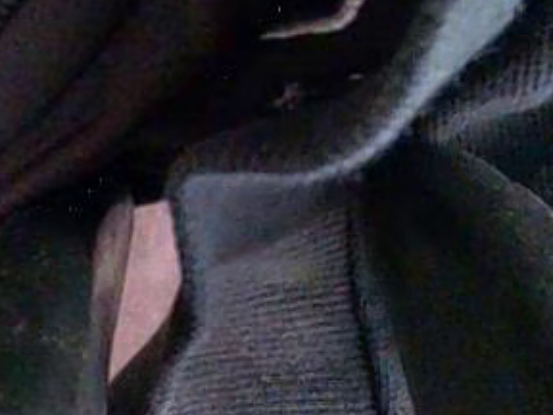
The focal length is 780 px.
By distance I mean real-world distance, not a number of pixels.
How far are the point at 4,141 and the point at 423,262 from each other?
45 millimetres

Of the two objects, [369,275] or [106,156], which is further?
[369,275]

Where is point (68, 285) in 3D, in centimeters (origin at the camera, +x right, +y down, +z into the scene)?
(-1.8, 0.7, 6.6)

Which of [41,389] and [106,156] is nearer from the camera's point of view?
[41,389]

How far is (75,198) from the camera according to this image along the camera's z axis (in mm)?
80

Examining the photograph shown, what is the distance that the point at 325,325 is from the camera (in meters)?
0.11

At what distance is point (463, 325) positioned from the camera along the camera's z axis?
7.4cm

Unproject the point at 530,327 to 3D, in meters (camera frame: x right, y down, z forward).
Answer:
(0.020, 0.010, 0.067)

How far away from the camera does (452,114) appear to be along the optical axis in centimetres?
9.5

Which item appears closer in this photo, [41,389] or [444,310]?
[41,389]

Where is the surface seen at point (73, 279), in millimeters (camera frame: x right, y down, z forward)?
(-18, 6, 67)

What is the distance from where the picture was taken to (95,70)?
7.6 cm

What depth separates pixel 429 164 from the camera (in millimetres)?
87

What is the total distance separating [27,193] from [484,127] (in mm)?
62

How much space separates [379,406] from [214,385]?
0.080 feet

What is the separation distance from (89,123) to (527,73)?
4.6cm

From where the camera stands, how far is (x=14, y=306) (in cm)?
6.1

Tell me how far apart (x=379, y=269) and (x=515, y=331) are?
1.15 inches

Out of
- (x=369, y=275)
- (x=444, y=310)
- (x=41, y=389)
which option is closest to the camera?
(x=41, y=389)

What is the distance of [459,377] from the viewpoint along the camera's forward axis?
0.244ft

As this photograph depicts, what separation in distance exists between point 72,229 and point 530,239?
42 millimetres

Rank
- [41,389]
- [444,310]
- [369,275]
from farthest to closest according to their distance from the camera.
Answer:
[369,275], [444,310], [41,389]

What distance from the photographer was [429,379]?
80 mm
